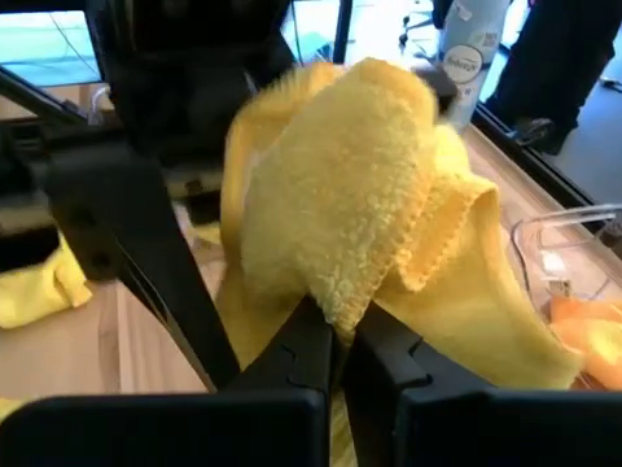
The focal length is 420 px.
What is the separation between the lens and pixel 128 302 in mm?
357

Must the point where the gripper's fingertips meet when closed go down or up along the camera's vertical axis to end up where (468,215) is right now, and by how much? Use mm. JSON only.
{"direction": "up", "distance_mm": 23}

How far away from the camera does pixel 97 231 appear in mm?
117

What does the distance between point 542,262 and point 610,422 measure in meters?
0.45

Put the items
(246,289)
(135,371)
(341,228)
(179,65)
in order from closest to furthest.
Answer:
(341,228)
(246,289)
(179,65)
(135,371)

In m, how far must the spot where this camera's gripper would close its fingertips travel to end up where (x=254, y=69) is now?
0.09

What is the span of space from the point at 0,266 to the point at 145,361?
0.661 ft

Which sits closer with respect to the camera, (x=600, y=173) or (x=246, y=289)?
(x=246, y=289)

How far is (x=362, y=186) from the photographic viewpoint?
3.55 inches

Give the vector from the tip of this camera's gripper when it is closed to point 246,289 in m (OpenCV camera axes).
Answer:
(-0.024, -0.004, 0.003)

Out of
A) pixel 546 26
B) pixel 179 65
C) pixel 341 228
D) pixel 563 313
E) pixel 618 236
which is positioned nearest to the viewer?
pixel 341 228

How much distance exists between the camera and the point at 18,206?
11.9cm

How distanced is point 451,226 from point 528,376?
0.04m

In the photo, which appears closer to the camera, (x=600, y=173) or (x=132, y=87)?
(x=132, y=87)

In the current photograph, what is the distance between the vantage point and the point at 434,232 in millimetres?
104

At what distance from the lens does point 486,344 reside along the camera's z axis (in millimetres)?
106

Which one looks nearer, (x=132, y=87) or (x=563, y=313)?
(x=132, y=87)

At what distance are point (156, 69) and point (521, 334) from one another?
0.13 meters

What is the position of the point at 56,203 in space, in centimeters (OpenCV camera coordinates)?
(-6.6, -0.8, 10.6)

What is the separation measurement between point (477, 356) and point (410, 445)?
59 millimetres

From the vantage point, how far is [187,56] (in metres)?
0.13

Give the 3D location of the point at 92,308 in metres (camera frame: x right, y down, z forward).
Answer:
(-0.186, 0.063, 0.351)

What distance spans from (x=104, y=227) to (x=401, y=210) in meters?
0.08

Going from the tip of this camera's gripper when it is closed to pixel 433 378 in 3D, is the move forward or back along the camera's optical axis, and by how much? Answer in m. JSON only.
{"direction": "back", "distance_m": 0.047}

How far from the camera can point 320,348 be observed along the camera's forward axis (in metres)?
0.07

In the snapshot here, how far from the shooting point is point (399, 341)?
2.97 inches

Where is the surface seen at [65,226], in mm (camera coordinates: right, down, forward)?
(-68, -2, 113)
